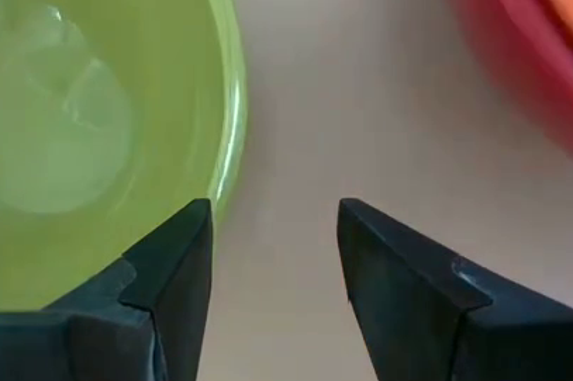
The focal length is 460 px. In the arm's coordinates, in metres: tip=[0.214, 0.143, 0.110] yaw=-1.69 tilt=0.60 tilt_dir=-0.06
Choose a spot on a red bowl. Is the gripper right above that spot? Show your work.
Red bowl: at (530, 51)
Where the gripper would land: (264, 239)
Offset right in the picture ~ 0.065 m
Offset up in the picture ~ 0.041 m
Picture right, in the arm's axes = (cos(yaw), sin(yaw)) = (cos(-1.69), sin(-1.69)) = (-0.119, -0.993)
Picture up, in the arm's axes = (-sin(yaw), cos(yaw)) = (0.993, -0.119)
Move = offset right * picture right + offset up * picture up = 0.065 * (-0.119, -0.993) + 0.041 * (0.993, -0.119) = (0.033, -0.069) m
Goal = tip + move = (0.214, 0.143) + (0.033, -0.069) = (0.247, 0.074) m
Length of the move = sqrt(0.033**2 + (-0.069)**2) = 0.076 m
Lined up (within 0.02 m)? 0.076 >= 0.02, so no
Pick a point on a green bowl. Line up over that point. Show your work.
Green bowl: at (13, 100)
Where the gripper would land: (264, 239)
Offset right in the picture ~ -0.107 m
Offset up in the picture ~ 0.057 m
Picture right, in the arm's axes = (cos(yaw), sin(yaw)) = (cos(-1.69), sin(-1.69)) = (-0.119, -0.993)
Picture up, in the arm's axes = (-sin(yaw), cos(yaw)) = (0.993, -0.119)
Move = offset right * picture right + offset up * picture up = -0.107 * (-0.119, -0.993) + 0.057 * (0.993, -0.119) = (0.069, 0.099) m
Goal = tip + move = (0.214, 0.143) + (0.069, 0.099) = (0.283, 0.242) m
Length of the move = sqrt(0.069**2 + 0.099**2) = 0.121 m
Lined up already (within 0.02 m)? 0.121 >= 0.02, so no
